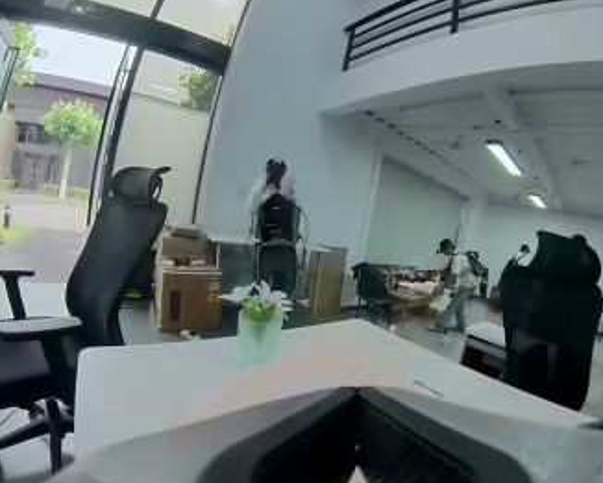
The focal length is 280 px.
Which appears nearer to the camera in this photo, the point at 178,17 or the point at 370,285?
the point at 178,17

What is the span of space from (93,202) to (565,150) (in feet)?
17.03

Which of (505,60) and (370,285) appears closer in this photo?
(505,60)

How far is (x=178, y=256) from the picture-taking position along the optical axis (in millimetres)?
2276

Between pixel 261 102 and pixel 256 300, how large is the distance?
2.76 meters

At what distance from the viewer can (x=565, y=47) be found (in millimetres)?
1056

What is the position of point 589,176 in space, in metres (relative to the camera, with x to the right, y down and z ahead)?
(4.070, -0.984, 2.697)

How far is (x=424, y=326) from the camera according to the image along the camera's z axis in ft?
11.24

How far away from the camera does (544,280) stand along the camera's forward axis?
65.7 centimetres

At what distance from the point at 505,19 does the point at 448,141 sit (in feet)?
6.68

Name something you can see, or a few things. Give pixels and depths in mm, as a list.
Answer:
- small green plant [261,313]: 458 mm

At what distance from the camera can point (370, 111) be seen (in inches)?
128.10

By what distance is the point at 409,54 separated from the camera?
2050mm

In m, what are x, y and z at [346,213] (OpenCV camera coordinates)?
(0.573, -0.357, 3.515)

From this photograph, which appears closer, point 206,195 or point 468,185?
point 206,195

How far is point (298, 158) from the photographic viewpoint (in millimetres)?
3051

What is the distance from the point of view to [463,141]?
10.589 ft

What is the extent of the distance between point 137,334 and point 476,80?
3.11 m
